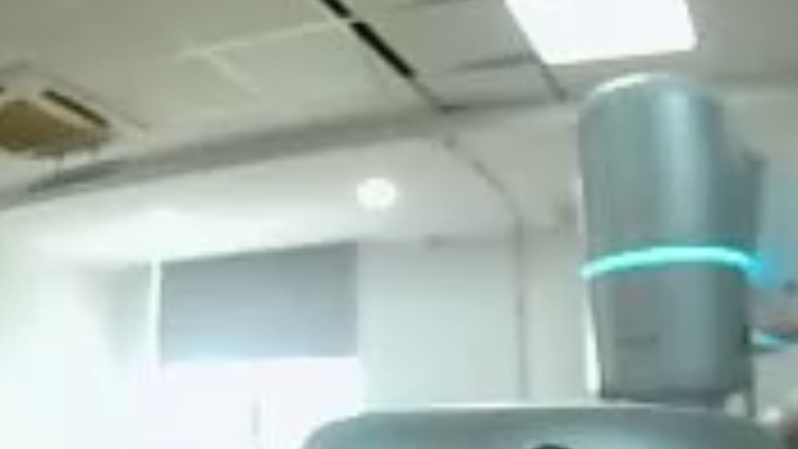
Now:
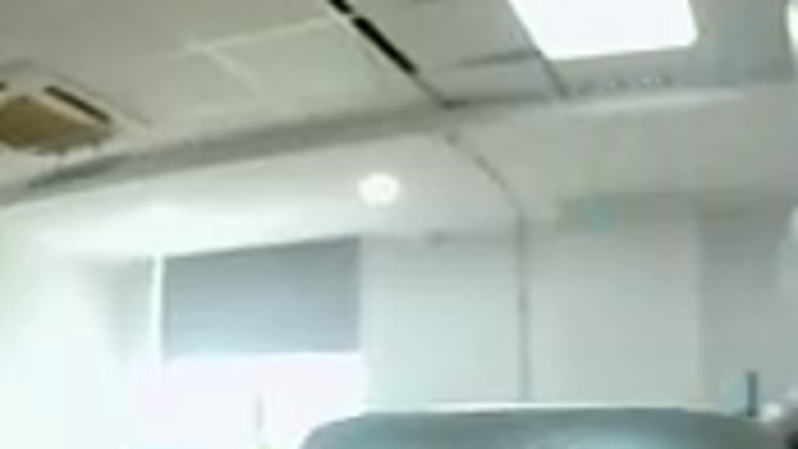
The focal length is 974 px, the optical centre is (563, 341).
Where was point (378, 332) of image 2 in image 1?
[375, 336]
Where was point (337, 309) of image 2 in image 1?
[334, 313]
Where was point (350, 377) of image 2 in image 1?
[348, 381]
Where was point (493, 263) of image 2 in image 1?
[490, 267]
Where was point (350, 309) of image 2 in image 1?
[348, 313]
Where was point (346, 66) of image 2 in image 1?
[344, 70]
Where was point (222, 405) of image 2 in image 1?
[220, 410]
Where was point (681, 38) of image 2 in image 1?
[679, 43]
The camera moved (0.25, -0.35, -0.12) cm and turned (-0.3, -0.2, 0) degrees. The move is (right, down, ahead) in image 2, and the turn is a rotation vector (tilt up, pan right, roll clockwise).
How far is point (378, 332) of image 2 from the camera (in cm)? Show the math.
Match in image 1: (375, 336)
Lens distortion: small
With the camera's turn undone = (375, 336) rotated by (0.3, 0.2, 0) degrees = (379, 331)
Disparity in x = 379 − 378 = 1 px, too small to triangulate
Depth by eye ≈ 527.3 cm
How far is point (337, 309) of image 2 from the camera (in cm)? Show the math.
Match in image 1: (334, 313)
Lens distortion: small
With the camera's turn undone = (334, 313) rotated by (0.3, 0.2, 0) degrees = (338, 308)
Disparity in x = 338 − 337 = 1 px, too small to triangulate
Depth by eye ≈ 533.6 cm
